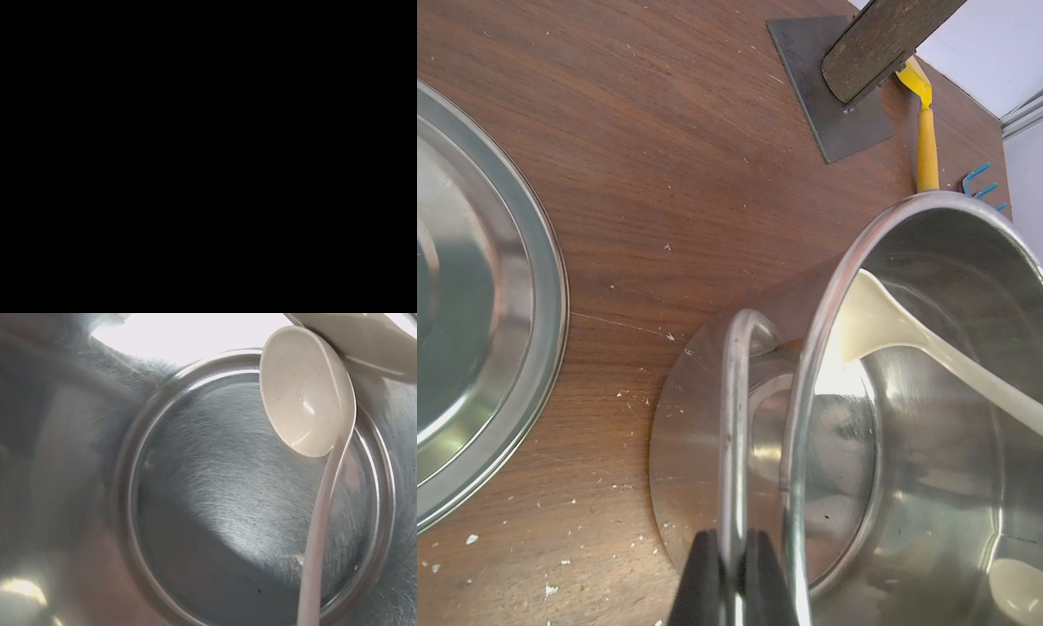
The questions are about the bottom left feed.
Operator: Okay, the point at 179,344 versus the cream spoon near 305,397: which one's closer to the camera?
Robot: Looks like the cream spoon near 305,397.
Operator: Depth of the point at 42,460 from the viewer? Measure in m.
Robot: 0.226 m or so.
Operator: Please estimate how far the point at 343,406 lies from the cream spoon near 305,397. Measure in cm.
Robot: Close to 2.4 cm.
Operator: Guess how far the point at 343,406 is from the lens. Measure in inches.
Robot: Somewhere near 6.4 in.
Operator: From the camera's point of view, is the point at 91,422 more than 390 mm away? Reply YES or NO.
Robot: NO
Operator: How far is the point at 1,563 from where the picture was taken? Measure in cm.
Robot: 20.9 cm, roughly.
